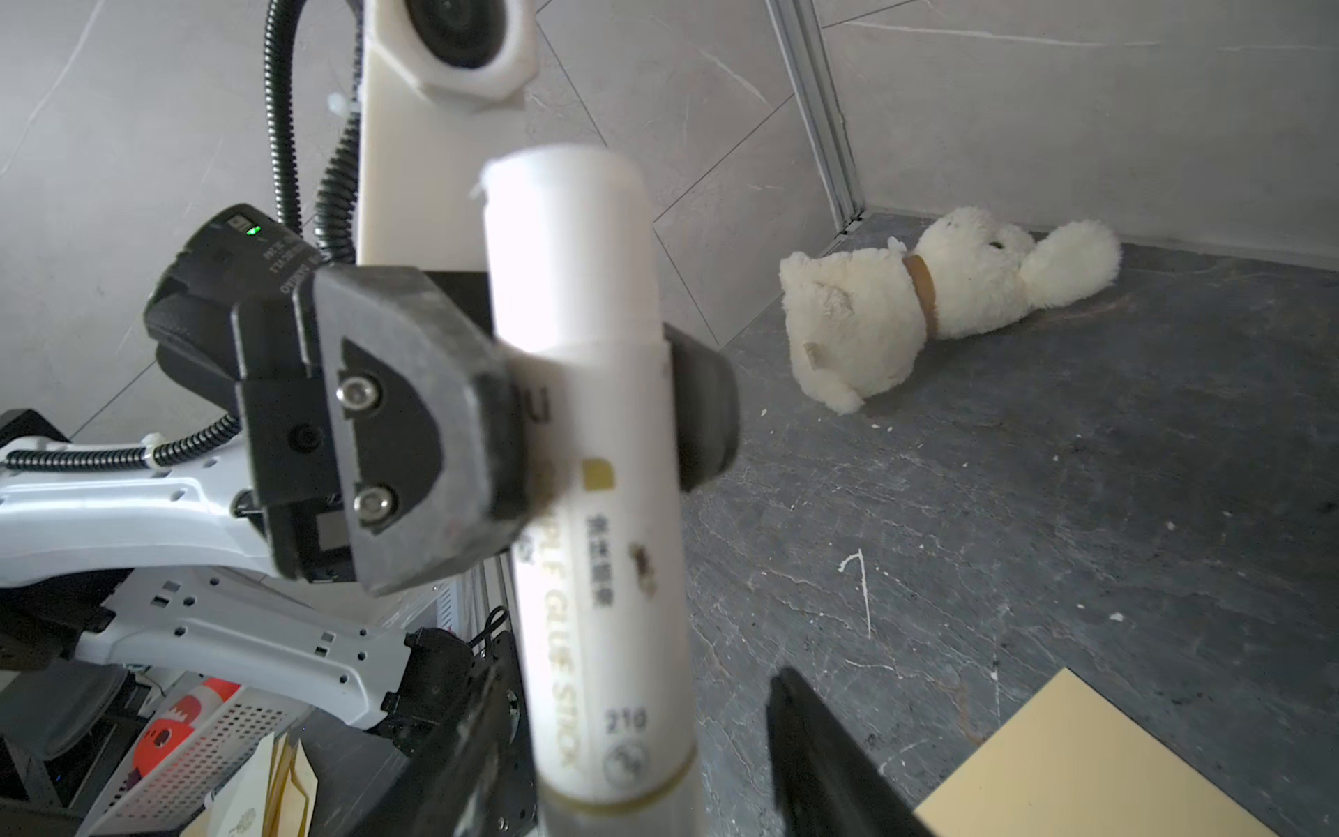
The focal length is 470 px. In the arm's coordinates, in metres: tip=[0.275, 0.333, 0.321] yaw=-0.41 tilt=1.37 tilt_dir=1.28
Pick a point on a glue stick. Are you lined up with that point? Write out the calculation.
Glue stick: at (593, 464)
Going straight down, the gripper lands at: (634, 686)
Gap right in the picture ≈ 0.027 m (measured parallel to the ground, though from here the point appears left of the landing spot)
Gap up in the picture ≈ -0.001 m
Picture right, in the arm's axes = (cos(yaw), sin(yaw)) = (cos(-0.41), sin(-0.41)) = (0.917, -0.399)
Picture up, in the arm's axes = (-sin(yaw), cos(yaw)) = (0.399, 0.917)
Move = gap right · picture right + gap up · picture up = 0.027 · (0.917, -0.399) + (-0.001) · (0.399, 0.917) = (0.024, -0.012) m
New position = tip + move = (0.275, 0.333) + (0.024, -0.012) = (0.299, 0.321) m
Distance to move = √(0.024² + (-0.012)²) = 0.027 m
Lined up (within 0.02 m)? 0.027 ≥ 0.02, so no
